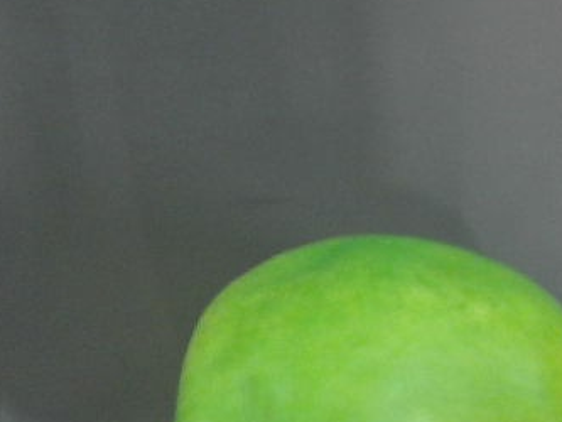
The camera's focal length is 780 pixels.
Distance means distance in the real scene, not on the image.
Compute the norm of the vector from the point at <36, 53> to the point at <466, 286>. Tell me briefly.
Close to 4.1 inches.
The point at <166, 299> and the point at <80, 88>: distance? Tell me briefly.
That's roughly 2.0 inches.
Tell me the distance between the point at <64, 211> and the point at <17, 49>. Tell me briefly.
They're about 1.5 inches apart.
Estimate how far from the lens the point at <64, 211> is. Tell me briefly.
Around 7.0 inches.
Say the depth of the point at <466, 286>. Tell me briefly.
5.8 inches or so.
Is the point at <21, 81> less than 20 inches from the camera?
Yep
